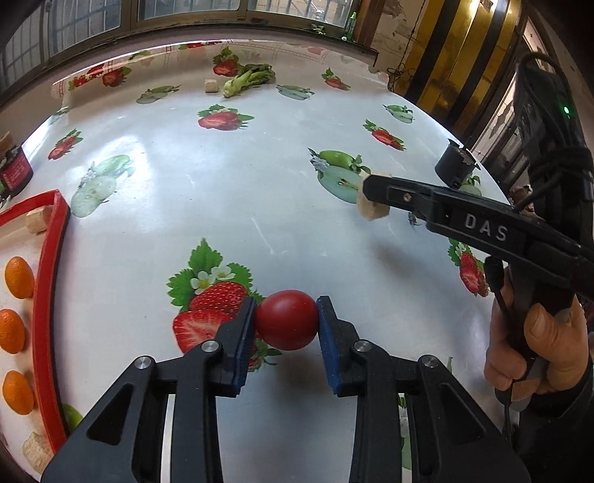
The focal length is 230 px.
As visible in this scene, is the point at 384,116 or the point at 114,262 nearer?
the point at 114,262

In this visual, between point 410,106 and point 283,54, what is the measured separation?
34.1 cm

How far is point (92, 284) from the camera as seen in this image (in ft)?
0.406

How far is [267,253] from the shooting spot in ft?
0.550

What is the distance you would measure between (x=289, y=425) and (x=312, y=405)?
0.019 m

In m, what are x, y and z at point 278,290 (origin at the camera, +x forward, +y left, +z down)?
(0.153, 0.005, 0.031)

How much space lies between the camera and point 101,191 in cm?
17.0

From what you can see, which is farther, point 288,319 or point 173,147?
point 173,147

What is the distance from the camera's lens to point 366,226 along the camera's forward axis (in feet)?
0.665

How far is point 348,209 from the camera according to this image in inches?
8.28

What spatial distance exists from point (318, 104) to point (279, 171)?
0.229 meters

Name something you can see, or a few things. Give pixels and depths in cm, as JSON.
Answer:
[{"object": "red tomato", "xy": [286, 320], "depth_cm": 10.2}]

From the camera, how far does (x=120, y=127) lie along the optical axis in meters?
0.235

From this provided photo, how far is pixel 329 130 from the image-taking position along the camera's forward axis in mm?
297

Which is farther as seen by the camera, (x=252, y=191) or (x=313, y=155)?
(x=313, y=155)

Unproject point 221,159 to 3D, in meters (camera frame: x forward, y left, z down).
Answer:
(0.218, 0.065, -0.086)

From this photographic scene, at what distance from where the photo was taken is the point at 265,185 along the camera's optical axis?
206mm

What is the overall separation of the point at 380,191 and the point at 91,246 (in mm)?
228
